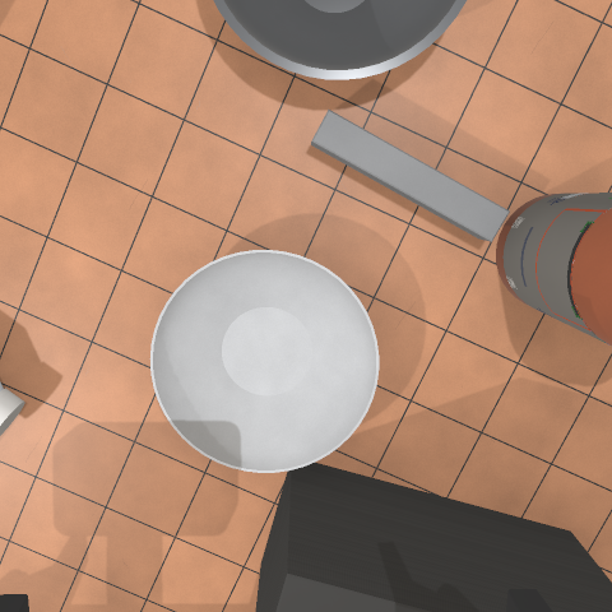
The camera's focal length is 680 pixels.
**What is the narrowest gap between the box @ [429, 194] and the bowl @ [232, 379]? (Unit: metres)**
0.054

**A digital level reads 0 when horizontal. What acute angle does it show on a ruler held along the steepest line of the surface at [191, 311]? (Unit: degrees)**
40

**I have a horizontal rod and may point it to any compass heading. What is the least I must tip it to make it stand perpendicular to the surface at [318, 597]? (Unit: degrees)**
90

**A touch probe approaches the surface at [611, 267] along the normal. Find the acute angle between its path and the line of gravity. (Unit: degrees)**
61

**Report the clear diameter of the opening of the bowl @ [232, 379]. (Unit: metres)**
0.122

